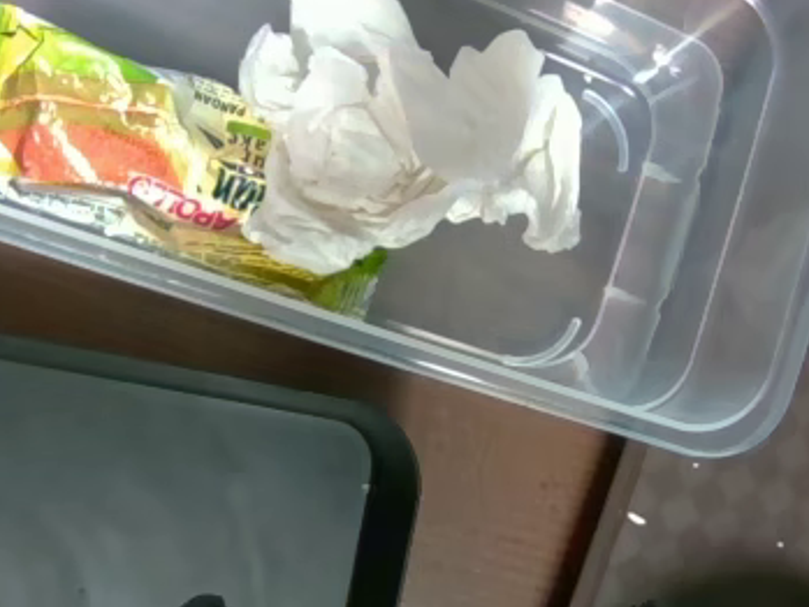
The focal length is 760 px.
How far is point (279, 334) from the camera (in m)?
0.25
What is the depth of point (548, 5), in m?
0.26
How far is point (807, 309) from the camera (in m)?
0.17
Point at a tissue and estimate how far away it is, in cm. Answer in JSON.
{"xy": [411, 149], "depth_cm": 19.4}
